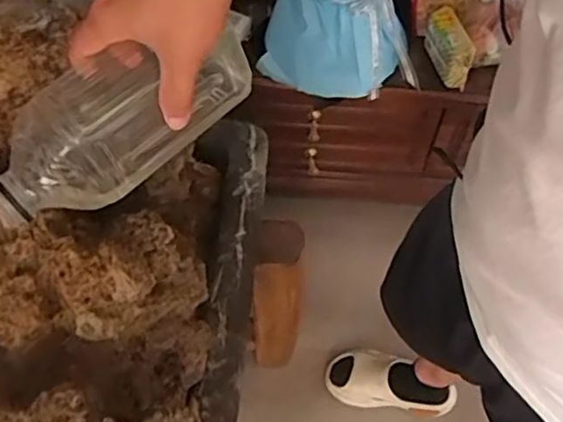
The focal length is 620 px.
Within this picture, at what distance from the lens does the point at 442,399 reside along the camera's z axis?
1279 millimetres

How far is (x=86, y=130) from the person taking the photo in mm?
508

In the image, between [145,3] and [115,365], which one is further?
[115,365]

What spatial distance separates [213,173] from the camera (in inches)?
33.80

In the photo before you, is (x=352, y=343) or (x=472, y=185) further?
(x=352, y=343)

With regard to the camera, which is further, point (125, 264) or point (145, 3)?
point (125, 264)

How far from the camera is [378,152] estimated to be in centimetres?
131.1

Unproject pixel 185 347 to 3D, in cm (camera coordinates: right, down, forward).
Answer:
(-9.4, 13.5, 63.0)

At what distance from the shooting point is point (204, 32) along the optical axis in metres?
0.417

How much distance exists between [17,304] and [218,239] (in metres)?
0.339

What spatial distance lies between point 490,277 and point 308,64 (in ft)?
2.455

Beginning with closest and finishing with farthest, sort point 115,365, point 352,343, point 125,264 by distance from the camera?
point 125,264 → point 115,365 → point 352,343

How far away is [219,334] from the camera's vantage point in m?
0.744

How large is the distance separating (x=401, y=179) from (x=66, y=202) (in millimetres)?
1015

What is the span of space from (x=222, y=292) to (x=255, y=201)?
0.141 metres

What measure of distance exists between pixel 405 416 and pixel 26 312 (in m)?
1.001

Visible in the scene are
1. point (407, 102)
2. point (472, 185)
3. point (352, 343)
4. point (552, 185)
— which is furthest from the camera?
point (352, 343)

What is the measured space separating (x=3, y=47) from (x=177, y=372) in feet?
1.128

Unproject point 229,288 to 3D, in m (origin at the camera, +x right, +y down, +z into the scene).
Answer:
(-0.063, 0.096, 0.782)

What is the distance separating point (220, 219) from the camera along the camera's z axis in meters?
0.835

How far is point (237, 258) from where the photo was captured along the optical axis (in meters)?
0.805

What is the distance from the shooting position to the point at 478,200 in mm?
375

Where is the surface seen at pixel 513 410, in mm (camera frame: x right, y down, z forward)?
(208, 179, 549)
